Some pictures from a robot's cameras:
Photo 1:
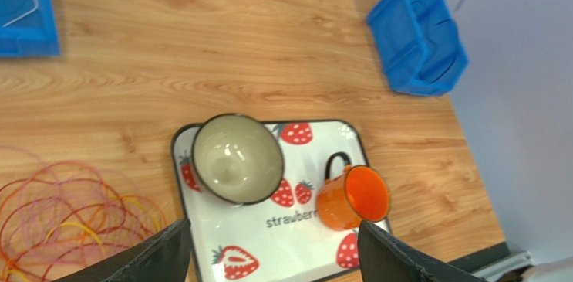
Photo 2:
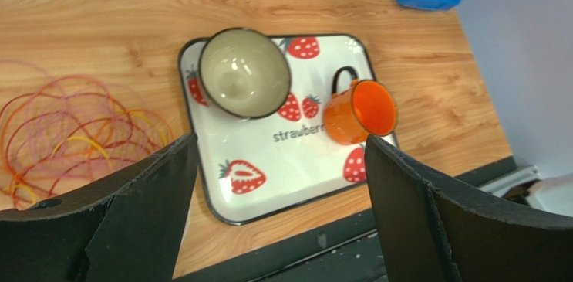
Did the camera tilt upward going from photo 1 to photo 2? no
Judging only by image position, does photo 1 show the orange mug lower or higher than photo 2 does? lower
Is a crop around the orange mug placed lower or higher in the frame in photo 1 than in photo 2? lower
